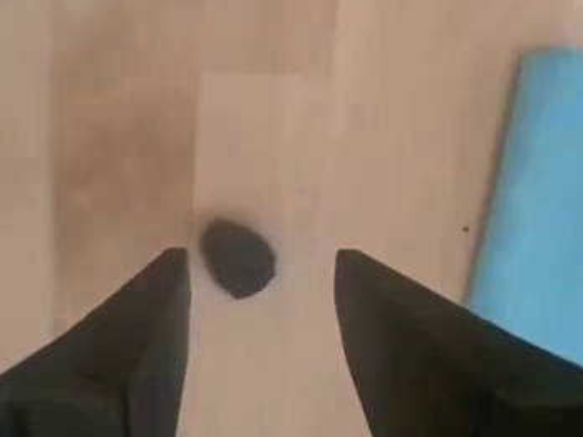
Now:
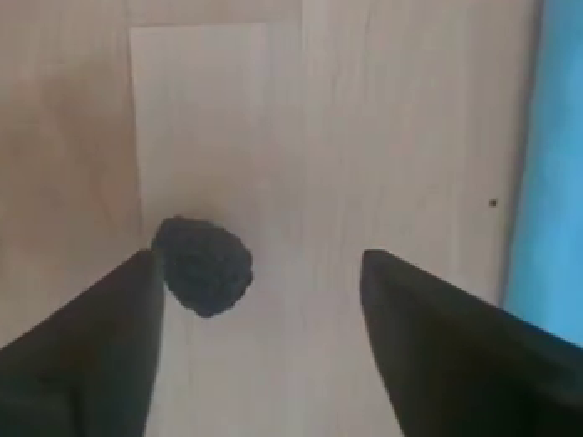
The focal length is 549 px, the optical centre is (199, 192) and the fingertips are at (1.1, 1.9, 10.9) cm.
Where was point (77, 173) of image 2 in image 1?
[148, 179]
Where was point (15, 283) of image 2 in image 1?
[93, 260]
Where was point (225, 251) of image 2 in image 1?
[255, 250]
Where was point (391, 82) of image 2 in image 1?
[394, 128]
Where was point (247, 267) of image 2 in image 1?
[271, 263]
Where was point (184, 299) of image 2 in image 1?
[222, 283]
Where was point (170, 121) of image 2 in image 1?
[222, 145]
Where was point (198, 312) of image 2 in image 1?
[232, 294]
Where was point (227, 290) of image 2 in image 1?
[255, 280]
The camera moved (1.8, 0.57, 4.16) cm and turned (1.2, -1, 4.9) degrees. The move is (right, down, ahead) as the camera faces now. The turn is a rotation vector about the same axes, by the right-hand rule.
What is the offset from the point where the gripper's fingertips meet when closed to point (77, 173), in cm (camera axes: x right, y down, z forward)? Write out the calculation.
Match in image 1: (148, 179)
Lens distortion: small
Corrected for the turn = (148, 179) rotated by (-1.2, 1, -4.9) degrees = (157, 194)
Shift in x = 157 - 77 = 80 px
Pixels from centre = 157 - 199 = -42 px
Depth = (focal length · move right - pixels from centre · move ahead) / shift = (549 · 1.8 - (-42) · 4.16) / 80 = (988.2 - (-174.72)) / 80 = 1162.92 / 80 = 14.5 cm
Right of the camera = (x - centre x) · depth / focal length = (77 - 199) · 14.5 / 549 = -3.2 cm
Down from the camera = (y - centre y) · depth / focal length = (173 - 192) · 14.5 / 549 = -0.5 cm
Offset = (right, down, depth) - fingertips = (-3.2, -0.5, 14.5) - (1.1, 1.9, 10.9) = (-4.3, -2.4, 3.6) cm
Would the fingertips close on that exact spot? no
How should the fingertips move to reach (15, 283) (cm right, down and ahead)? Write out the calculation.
Match in image 1: (93, 260)
Lens distortion: small
Corrected for the turn = (93, 260) rotated by (-1.2, 1, -4.9) degrees = (109, 280)
Shift in x = 109 - 15 = 94 px
Pixels from centre = 109 - 199 = -90 px
Depth = (focal length · move right - pixels from centre · move ahead) / shift = (549 · 1.8 - (-90) · 4.16) / 94 = (988.2 - (-374.4)) / 94 = 1362.6 / 94 = 14.5 cm
Right of the camera = (x - centre x) · depth / focal length = (15 - 199) · 14.5 / 549 = -4.9 cm
Down from the camera = (y - centre y) · depth / focal length = (283 - 192) · 14.5 / 549 = 2.4 cm
Offset = (right, down, depth) - fingertips = (-4.9, 2.4, 14.5) - (1.1, 1.9, 10.9) = (-6.0, 0.5, 3.6) cm
Would the fingertips close on that exact spot? no
